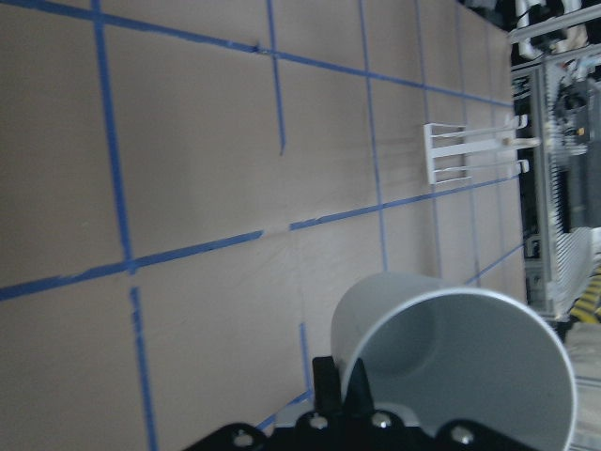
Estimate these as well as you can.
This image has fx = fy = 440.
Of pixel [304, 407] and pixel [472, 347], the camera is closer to pixel [304, 407].
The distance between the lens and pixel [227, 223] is 53.1 centimetres.
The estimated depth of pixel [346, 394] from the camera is 13.2 centimetres.
